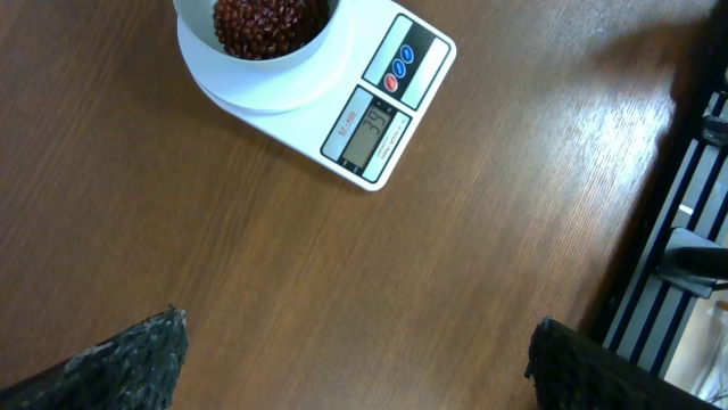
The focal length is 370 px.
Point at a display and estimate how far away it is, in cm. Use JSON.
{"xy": [372, 126], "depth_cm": 31.8}
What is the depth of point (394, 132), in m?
0.320
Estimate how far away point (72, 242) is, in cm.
32.6
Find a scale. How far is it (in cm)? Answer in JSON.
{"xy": [339, 106], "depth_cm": 31.4}
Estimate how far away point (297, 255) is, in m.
0.329
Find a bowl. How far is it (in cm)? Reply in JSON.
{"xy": [198, 16], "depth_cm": 27.2}
